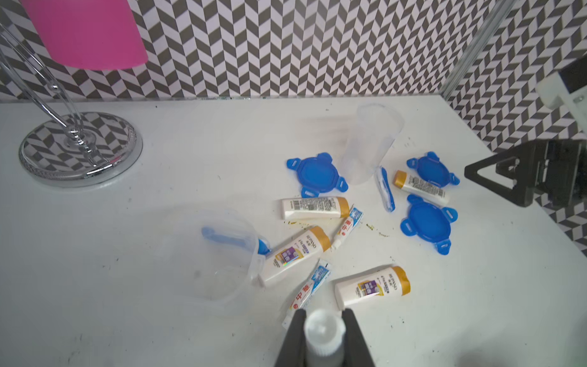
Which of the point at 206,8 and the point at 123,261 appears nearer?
the point at 123,261

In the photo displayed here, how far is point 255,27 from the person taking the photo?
480mm

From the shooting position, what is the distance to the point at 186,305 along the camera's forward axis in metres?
0.29

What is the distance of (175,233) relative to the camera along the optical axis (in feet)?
1.13

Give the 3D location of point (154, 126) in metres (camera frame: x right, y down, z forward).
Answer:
(-0.273, -0.104, 0.459)

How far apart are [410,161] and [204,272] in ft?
1.59

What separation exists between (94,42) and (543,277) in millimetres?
766

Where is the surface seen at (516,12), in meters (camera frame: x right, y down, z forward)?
(0.615, -0.446, 0.554)

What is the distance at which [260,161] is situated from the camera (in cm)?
44.9

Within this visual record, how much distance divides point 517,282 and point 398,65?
0.59 meters

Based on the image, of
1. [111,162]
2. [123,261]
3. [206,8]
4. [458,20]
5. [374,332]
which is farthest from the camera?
[458,20]

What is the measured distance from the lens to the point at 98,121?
42.4 centimetres

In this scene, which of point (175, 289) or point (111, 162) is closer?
point (175, 289)

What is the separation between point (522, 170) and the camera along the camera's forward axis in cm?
20.6

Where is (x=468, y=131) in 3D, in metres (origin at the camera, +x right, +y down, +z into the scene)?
(0.545, -0.152, 0.620)

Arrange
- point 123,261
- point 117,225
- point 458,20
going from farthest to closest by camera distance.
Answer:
point 458,20
point 117,225
point 123,261

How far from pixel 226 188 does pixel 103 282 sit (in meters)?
0.20

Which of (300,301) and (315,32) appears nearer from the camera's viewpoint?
(300,301)

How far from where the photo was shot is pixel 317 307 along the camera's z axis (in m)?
0.30

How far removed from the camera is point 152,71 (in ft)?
1.60

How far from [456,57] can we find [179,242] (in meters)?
0.91

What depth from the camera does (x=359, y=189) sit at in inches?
17.22

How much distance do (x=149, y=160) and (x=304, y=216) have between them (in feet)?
0.98
